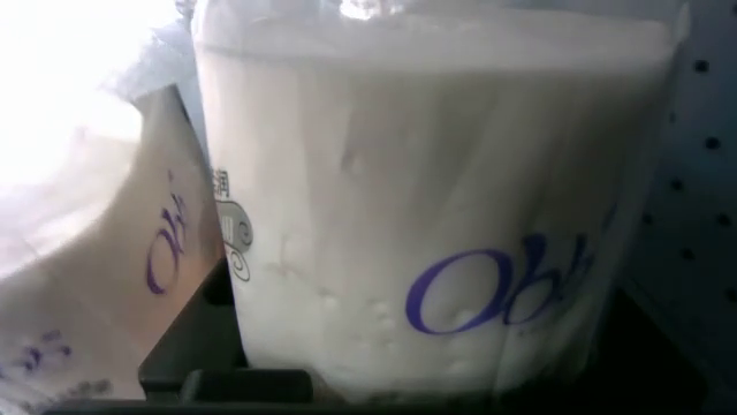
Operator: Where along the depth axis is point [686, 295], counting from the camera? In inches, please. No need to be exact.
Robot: 8
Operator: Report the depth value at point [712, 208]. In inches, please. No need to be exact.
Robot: 7
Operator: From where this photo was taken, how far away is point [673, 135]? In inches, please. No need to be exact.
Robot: 8
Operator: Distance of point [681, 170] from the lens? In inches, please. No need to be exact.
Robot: 8
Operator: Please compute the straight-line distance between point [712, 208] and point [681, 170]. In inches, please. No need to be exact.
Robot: 1
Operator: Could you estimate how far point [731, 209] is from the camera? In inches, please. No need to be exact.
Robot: 7
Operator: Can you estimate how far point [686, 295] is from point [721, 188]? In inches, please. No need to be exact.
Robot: 2
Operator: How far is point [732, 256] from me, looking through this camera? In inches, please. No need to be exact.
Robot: 7
